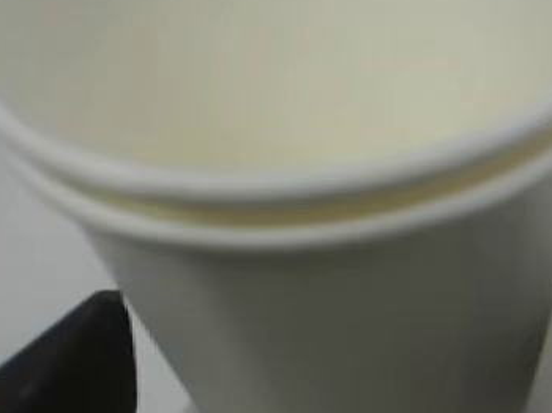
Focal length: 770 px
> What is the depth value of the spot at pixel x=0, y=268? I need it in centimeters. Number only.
19.4
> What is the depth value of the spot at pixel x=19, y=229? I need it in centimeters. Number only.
20.3
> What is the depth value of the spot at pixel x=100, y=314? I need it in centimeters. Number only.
11.1
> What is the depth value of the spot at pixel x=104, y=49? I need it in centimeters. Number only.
11.2
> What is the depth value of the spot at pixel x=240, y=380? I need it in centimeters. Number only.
9.4
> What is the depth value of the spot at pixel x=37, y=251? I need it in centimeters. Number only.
19.6
